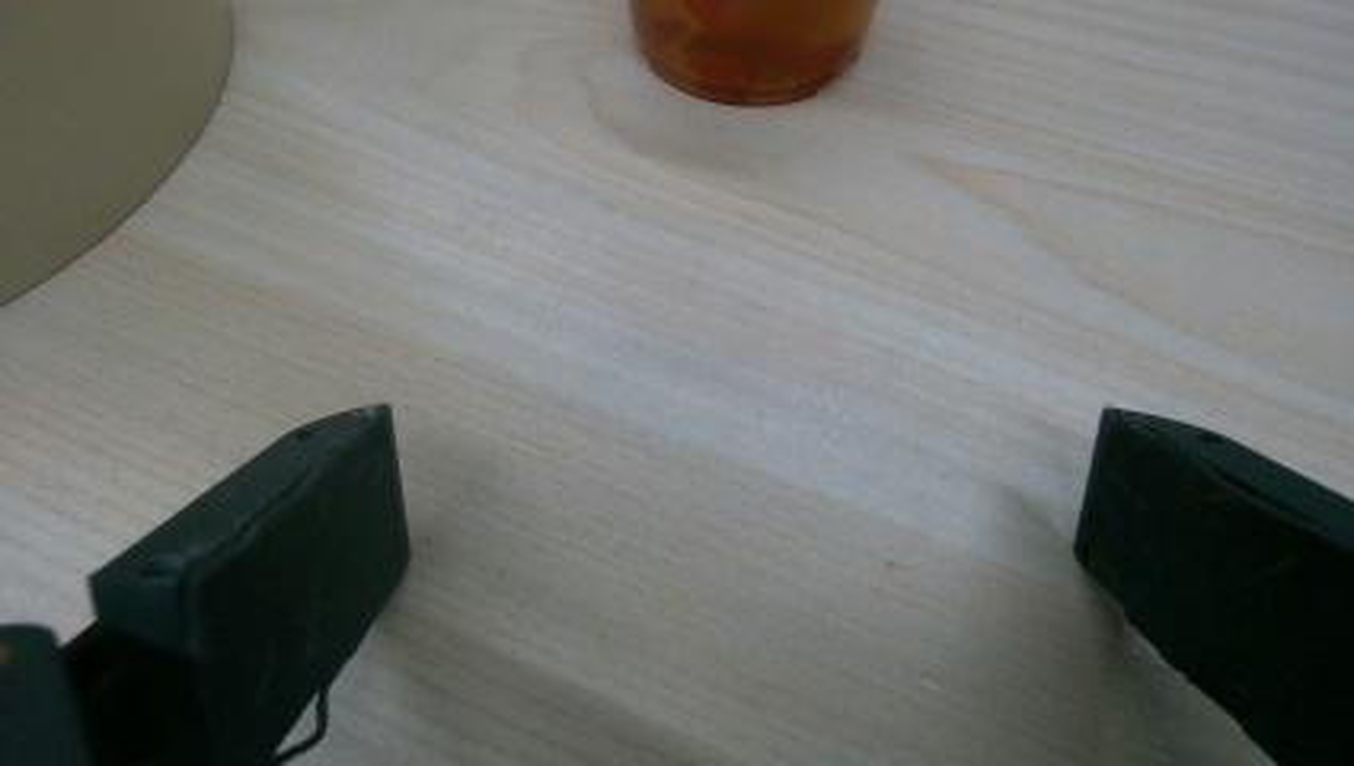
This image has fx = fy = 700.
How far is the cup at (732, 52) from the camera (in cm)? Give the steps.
Actual span: about 4.2 cm
Edges: (643, 52), (857, 52)
Span in the image = 857 - 643 = 214 px
Depth = focal length * actual span / span in the image = 700 * 4.2 / 214 = 13.7 cm
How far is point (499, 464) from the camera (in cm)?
10.3
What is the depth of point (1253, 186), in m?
0.128
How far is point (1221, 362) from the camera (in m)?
0.111
